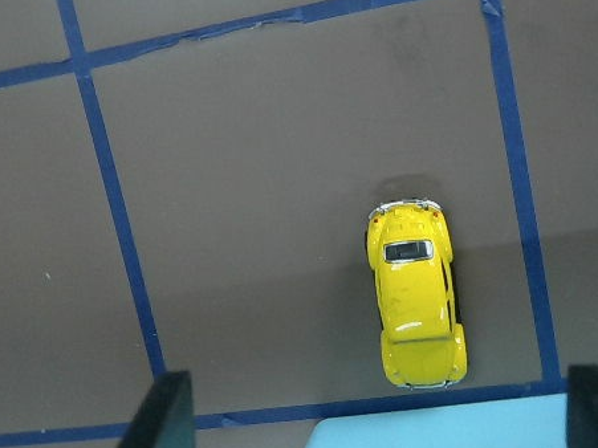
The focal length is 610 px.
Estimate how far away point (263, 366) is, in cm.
38.5
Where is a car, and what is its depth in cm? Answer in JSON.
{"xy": [409, 241], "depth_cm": 32.8}
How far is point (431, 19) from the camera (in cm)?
33.6
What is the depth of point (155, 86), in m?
0.37
